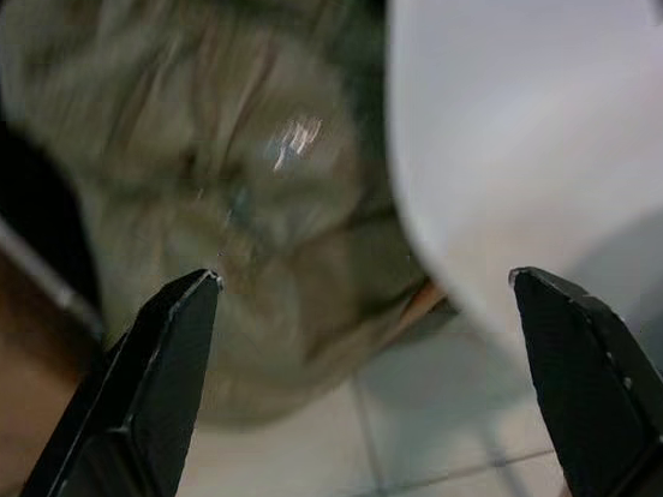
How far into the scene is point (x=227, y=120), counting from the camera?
370 mm
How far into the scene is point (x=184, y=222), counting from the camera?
448 mm
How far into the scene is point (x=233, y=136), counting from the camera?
373 mm
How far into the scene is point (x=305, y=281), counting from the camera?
465 mm
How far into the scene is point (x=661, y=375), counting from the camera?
74 mm
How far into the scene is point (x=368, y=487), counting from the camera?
741 mm
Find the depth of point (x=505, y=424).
776 mm
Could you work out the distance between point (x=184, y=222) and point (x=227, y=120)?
120 mm
